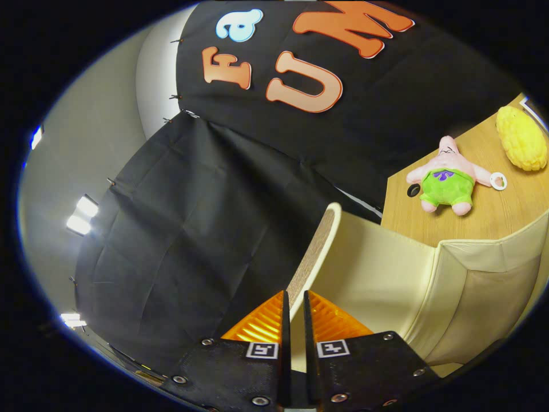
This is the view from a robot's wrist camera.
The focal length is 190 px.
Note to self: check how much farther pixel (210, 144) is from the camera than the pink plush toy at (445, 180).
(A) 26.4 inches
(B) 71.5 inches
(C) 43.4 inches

A

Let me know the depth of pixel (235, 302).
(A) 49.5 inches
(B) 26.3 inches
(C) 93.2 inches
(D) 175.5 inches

B

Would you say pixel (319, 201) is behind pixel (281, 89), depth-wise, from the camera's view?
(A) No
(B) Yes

B

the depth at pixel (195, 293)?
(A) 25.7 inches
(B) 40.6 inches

A

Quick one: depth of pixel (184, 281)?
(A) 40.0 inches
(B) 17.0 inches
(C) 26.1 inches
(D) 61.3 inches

C

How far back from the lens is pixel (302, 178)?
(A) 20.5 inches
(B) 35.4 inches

B

